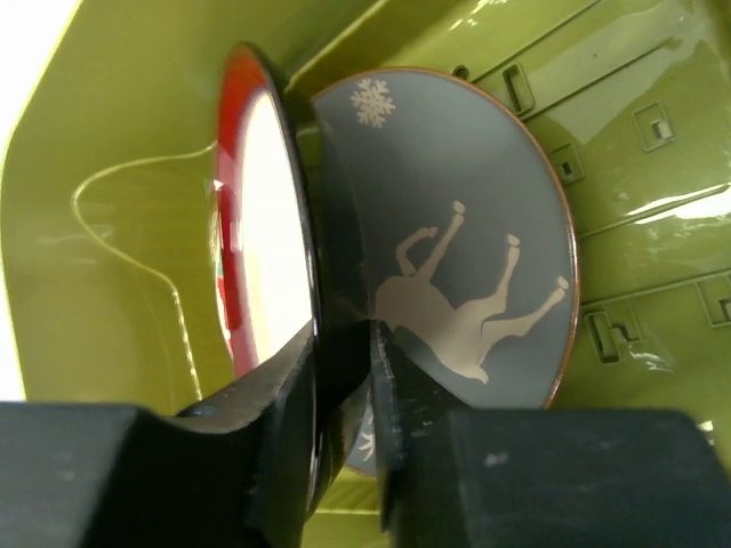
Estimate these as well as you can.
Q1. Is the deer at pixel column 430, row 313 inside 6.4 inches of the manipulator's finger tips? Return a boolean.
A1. true

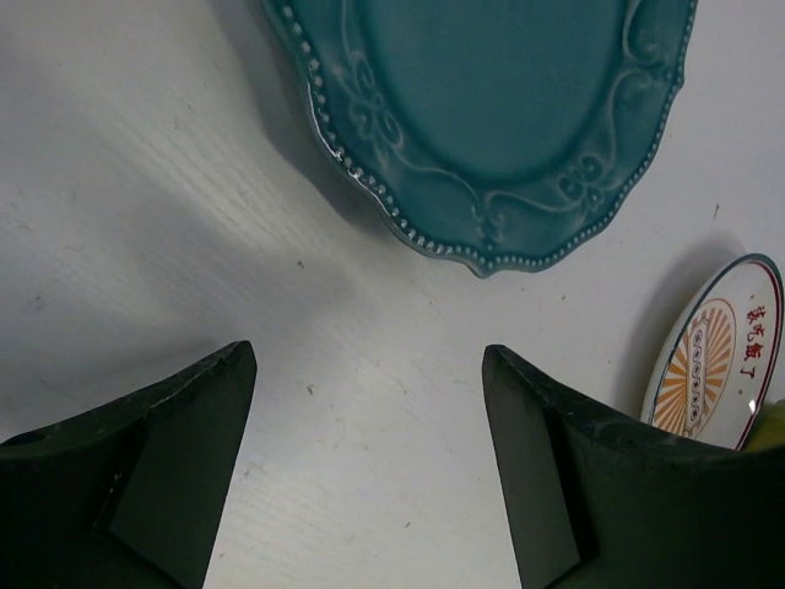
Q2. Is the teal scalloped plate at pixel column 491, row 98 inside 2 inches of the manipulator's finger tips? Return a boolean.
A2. false

